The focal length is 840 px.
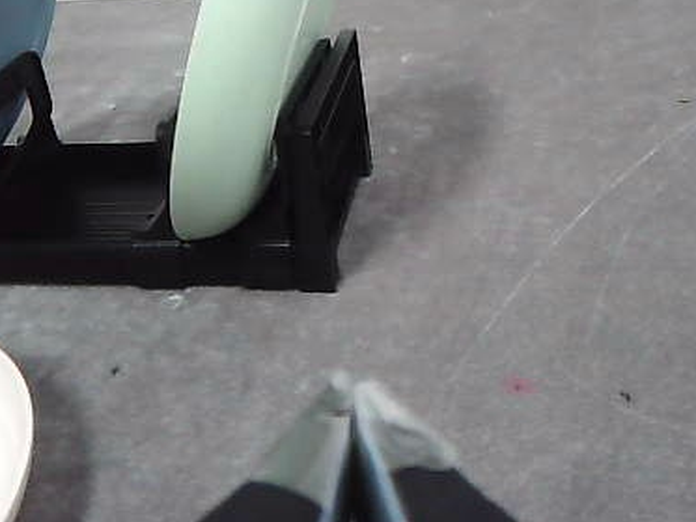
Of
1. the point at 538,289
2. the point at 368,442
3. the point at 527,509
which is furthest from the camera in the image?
the point at 538,289

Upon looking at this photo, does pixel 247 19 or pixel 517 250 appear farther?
pixel 517 250

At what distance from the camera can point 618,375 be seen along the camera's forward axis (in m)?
0.303

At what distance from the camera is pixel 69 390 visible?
33.4 centimetres

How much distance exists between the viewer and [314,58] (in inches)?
14.59

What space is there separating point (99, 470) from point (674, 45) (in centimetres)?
44.3

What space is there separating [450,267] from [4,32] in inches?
9.62

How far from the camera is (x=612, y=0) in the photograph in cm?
62.5

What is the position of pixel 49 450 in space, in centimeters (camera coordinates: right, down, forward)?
(-10.8, 6.9, 30.9)

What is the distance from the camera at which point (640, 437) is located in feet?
0.914

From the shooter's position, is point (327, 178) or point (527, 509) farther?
point (327, 178)

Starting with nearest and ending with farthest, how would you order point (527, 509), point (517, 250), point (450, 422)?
1. point (527, 509)
2. point (450, 422)
3. point (517, 250)

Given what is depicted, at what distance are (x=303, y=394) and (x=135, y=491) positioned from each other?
0.222ft

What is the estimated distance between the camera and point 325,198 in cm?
35.6

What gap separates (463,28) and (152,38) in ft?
0.824

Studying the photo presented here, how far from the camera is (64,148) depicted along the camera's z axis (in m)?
0.476

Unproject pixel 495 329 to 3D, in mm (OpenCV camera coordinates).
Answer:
(58, 27, 332)

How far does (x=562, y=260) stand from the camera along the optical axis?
1.196 feet

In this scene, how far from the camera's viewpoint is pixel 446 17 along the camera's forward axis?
64.0cm

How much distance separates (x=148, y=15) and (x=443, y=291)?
1.588 ft

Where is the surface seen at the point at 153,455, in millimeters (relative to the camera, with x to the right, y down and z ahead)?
(-68, 69, 299)

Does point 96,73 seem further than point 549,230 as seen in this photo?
Yes

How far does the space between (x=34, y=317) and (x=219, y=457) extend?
133 mm
